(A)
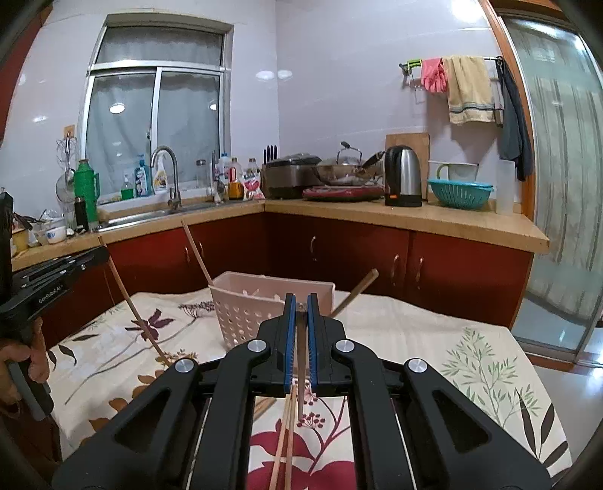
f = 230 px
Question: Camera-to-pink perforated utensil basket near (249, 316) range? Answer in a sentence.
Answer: The depth of the pink perforated utensil basket near (249, 316) is 12.4 inches.

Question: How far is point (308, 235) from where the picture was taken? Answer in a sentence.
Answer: The range from the camera to point (308, 235) is 37.0 inches.

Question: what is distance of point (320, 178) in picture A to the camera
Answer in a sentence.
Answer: The photo places point (320, 178) in picture A at a depth of 42.6 inches.

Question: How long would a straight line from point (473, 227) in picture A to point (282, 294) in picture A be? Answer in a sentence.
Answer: The estimated distance from point (282, 294) in picture A to point (473, 227) in picture A is 19.5 inches.

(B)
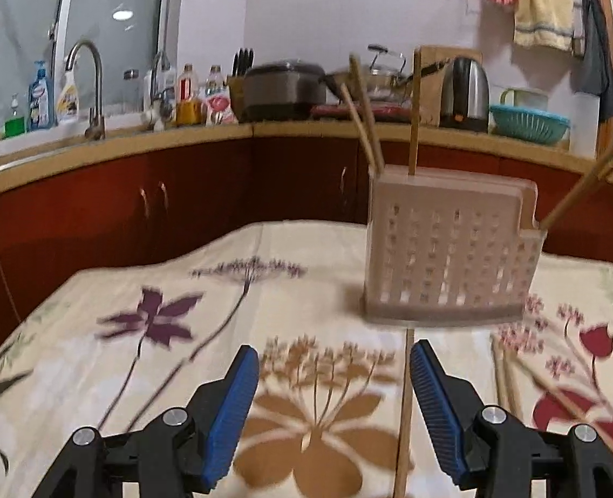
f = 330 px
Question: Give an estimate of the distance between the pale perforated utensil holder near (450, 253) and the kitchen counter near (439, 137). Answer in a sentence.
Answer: The segment joining the pale perforated utensil holder near (450, 253) and the kitchen counter near (439, 137) has a length of 20.6 inches.

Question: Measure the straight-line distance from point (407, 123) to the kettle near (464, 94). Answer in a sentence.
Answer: Point (407, 123) and the kettle near (464, 94) sit about 9.0 inches from each other.

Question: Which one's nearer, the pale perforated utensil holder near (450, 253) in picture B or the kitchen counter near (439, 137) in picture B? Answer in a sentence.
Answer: Weighing the pale perforated utensil holder near (450, 253) in picture B against the kitchen counter near (439, 137) in picture B for camera distance, the nearer is the pale perforated utensil holder.

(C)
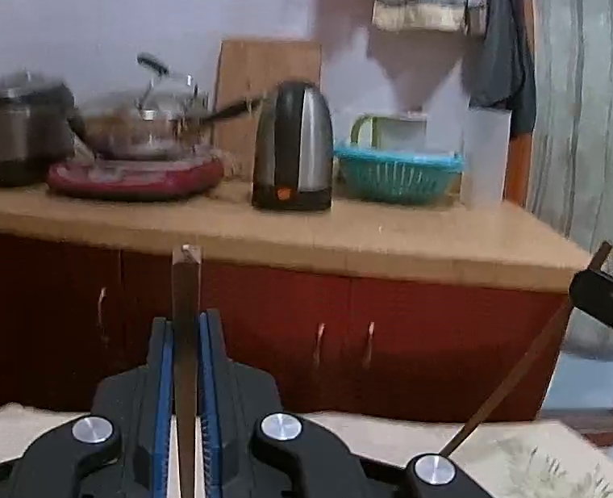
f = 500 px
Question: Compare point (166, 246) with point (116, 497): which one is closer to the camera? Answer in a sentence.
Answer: Of point (166, 246) and point (116, 497), the one in front from the camera's view is point (116, 497).

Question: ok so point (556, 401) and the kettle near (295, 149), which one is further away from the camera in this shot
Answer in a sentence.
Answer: Between point (556, 401) and the kettle near (295, 149), the greater distance from the camera belongs to point (556, 401).

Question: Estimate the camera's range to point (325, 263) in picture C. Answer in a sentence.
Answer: From the lens, point (325, 263) in picture C is about 27.9 inches away.

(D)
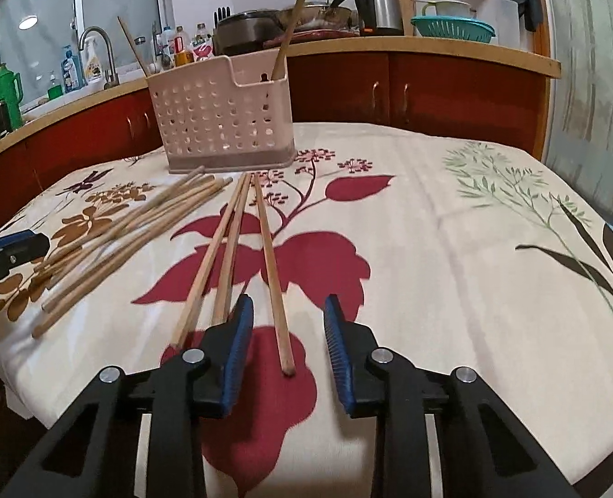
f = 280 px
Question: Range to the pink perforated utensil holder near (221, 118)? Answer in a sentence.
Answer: Relative to the camera, the pink perforated utensil holder near (221, 118) sits at a depth of 11.6 inches.

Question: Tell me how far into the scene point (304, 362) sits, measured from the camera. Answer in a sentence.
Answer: Point (304, 362) is at a depth of 5.1 inches.

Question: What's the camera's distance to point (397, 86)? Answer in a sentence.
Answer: From where the picture was taken, point (397, 86) is about 22.6 inches away.

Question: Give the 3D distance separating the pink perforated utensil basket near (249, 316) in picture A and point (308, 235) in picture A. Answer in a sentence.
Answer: distance from the pink perforated utensil basket near (249, 316) in picture A to point (308, 235) in picture A is roughly 25.5 inches

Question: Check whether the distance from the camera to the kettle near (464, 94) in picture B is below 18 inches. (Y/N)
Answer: N

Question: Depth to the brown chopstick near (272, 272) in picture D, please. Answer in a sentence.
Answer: The brown chopstick near (272, 272) in picture D appears at a camera distance of 6.9 inches.

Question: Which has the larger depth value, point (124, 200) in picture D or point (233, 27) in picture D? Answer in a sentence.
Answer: Comparing how far point (124, 200) in picture D and point (233, 27) in picture D are from the camera, the farther is point (233, 27) in picture D.

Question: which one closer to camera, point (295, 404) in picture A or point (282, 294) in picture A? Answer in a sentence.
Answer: When point (295, 404) in picture A and point (282, 294) in picture A are compared by distance to the camera, the closer is point (295, 404) in picture A.

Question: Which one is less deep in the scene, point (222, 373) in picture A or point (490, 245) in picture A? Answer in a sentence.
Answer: Of point (222, 373) in picture A and point (490, 245) in picture A, nearest the camera position is point (222, 373) in picture A.

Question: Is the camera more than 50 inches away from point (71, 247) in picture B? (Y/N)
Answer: N

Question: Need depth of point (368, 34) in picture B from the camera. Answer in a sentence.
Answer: The camera's distance to point (368, 34) in picture B comes out to 47.2 inches.

